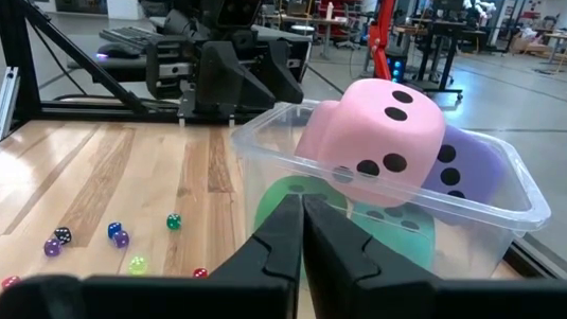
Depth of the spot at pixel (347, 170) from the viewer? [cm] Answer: 27.6 centimetres.
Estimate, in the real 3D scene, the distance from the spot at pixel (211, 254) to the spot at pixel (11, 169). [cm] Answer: 36.2 centimetres.
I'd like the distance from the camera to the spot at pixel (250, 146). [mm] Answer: 305 millimetres.
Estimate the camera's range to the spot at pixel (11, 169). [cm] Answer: 50.1 centimetres.
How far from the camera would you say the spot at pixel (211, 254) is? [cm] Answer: 38.8 centimetres.
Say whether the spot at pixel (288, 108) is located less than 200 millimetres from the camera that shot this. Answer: No.
